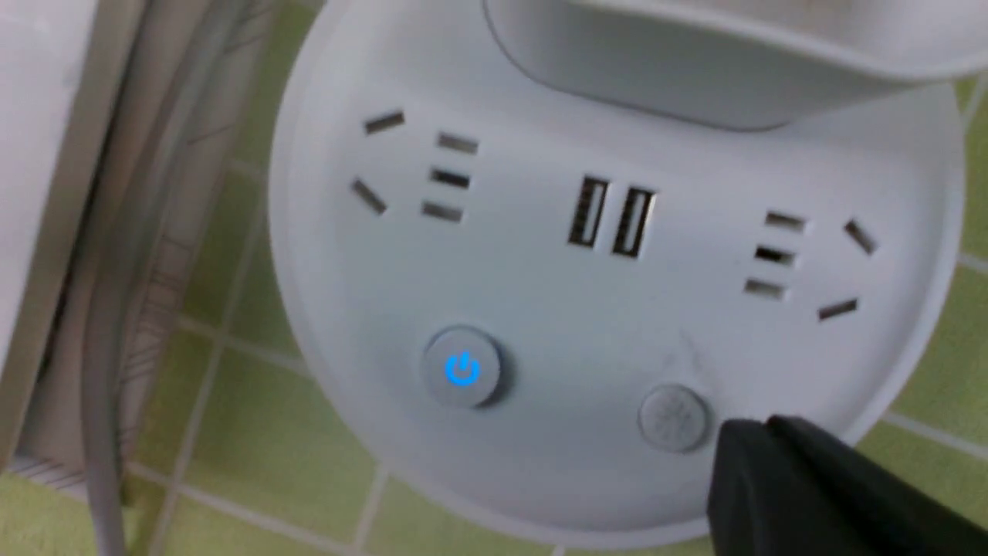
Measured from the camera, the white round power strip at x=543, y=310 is one hundred thirty-three millimetres away.
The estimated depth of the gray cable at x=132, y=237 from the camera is one hundred forty-nine millimetres.
